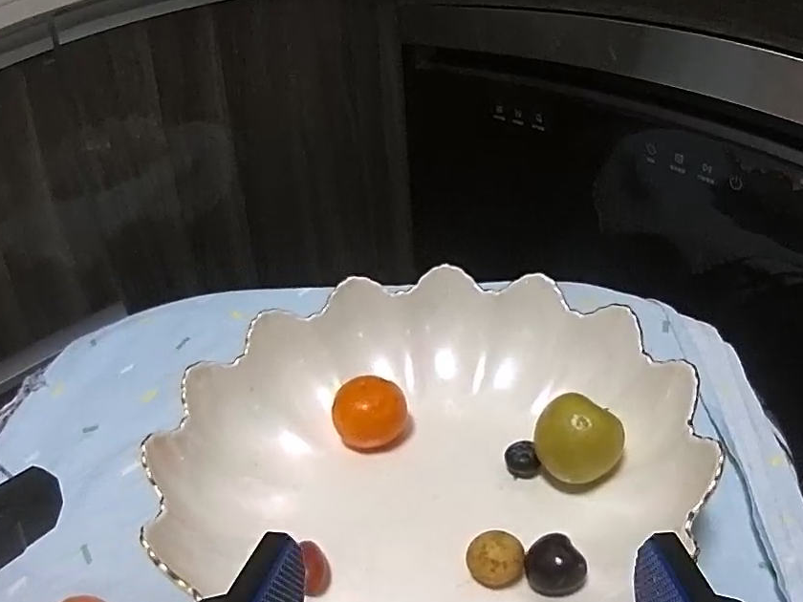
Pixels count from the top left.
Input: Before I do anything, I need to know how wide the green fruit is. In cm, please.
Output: around 4.7 cm
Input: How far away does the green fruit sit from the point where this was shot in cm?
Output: around 29.5 cm
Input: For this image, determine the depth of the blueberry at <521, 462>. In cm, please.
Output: around 32.2 cm
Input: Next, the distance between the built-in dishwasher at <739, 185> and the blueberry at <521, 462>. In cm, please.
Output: around 29.0 cm
